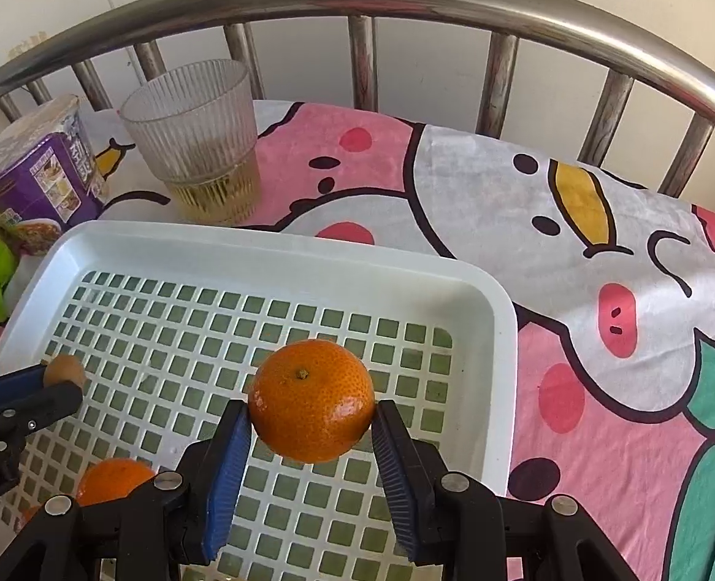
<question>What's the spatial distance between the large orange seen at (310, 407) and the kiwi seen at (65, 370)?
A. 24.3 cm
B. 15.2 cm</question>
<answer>B</answer>
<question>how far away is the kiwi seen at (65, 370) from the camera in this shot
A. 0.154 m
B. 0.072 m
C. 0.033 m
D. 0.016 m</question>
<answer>A</answer>
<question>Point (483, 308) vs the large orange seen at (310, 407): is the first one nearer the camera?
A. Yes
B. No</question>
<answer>B</answer>
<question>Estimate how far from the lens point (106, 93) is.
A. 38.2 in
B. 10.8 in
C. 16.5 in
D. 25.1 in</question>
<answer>C</answer>
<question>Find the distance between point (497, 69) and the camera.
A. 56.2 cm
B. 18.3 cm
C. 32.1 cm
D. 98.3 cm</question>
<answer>C</answer>
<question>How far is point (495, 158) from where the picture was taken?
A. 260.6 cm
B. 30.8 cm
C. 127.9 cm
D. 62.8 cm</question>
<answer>B</answer>
